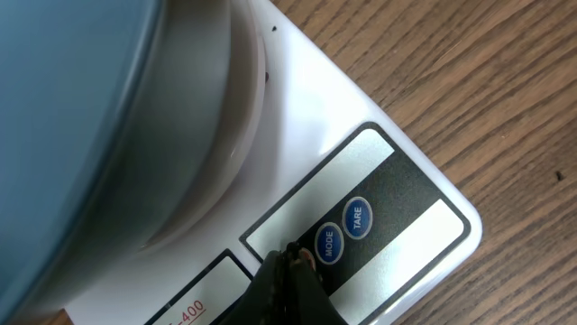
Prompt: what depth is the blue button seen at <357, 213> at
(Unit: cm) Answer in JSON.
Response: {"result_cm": 10.9}

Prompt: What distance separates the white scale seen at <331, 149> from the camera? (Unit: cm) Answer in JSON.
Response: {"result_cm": 11.0}

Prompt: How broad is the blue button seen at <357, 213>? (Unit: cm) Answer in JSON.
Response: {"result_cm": 1.1}

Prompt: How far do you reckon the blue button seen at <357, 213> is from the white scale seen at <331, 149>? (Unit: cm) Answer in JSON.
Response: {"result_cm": 2.6}

